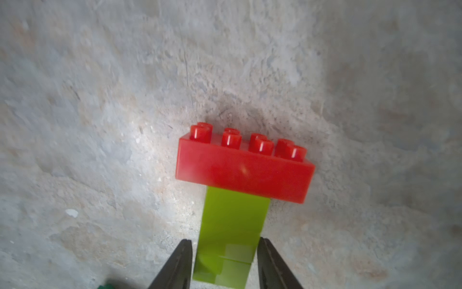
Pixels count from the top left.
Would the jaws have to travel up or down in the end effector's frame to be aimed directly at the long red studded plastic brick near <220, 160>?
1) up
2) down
1)
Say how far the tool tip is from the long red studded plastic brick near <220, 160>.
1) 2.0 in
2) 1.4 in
1)
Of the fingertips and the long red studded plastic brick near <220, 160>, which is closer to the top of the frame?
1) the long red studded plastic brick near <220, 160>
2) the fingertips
1)
